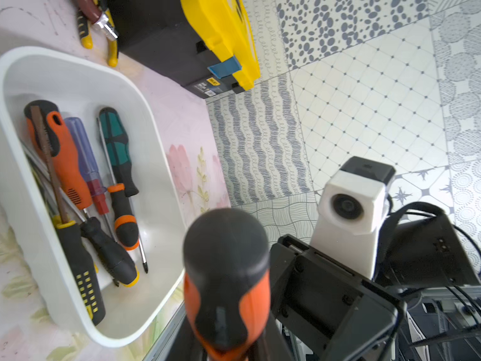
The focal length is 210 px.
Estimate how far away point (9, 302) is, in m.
0.171
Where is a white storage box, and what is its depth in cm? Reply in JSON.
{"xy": [33, 73], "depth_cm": 18.3}
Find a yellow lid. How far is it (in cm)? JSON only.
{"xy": [219, 20], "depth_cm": 31.7}
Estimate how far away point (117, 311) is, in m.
0.231
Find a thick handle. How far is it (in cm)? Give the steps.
Pixel: (80, 260)
Edges: (66, 224), (102, 319)
Size in pixels = sqrt((102 - 66)^2 + (319 - 224)^2) = 102 px
True size ≈ 9.1 cm
Depth = focal length * true size / size in pixels = 210 * 9.1 / 102 = 18.7 cm
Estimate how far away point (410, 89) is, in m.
0.564
